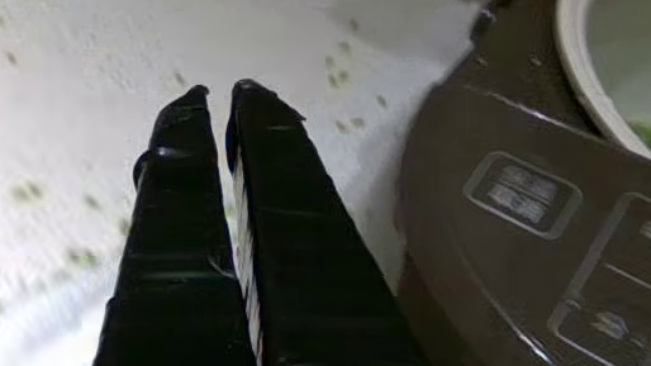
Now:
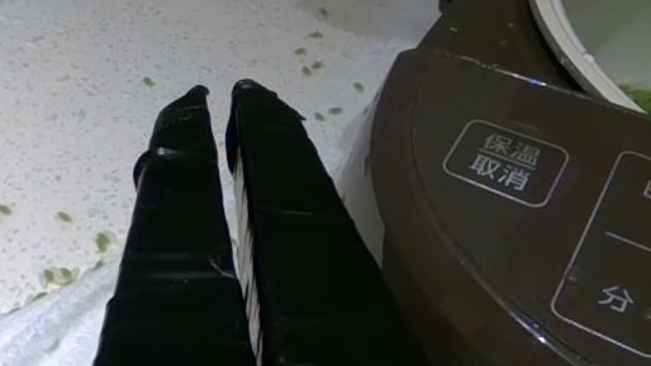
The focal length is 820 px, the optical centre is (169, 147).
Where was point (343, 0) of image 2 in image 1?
[373, 15]
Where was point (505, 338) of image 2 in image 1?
[509, 352]
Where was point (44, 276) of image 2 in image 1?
[69, 256]
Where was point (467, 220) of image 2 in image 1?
[484, 244]
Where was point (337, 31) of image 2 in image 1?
[365, 44]
